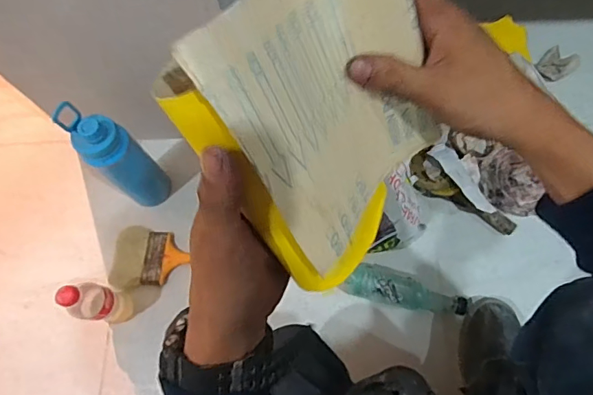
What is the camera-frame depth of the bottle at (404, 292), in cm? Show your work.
Edge pixels: (348, 276), (468, 306)
True size across the line of sight ≈ 22.2 cm
Apparent size = √((468 - 348)² + (306 - 276)²) = 124 px
Focal length ≈ 460 px
Depth = focal length × true size / apparent size = 460 × 22.2 / 124 = 82.4 cm
